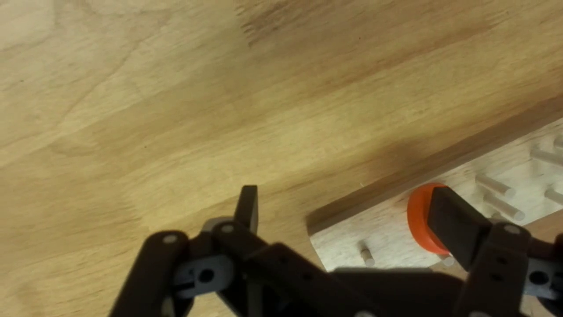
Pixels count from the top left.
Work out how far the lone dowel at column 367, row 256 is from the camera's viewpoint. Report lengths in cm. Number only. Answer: 20.0
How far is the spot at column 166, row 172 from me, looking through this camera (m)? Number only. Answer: 0.203
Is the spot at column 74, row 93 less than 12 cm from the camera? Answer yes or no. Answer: no
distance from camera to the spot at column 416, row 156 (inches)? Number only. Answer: 7.9
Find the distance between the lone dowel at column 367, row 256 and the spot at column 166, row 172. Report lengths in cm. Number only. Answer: 13.6
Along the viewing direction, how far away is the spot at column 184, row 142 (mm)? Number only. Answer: 199
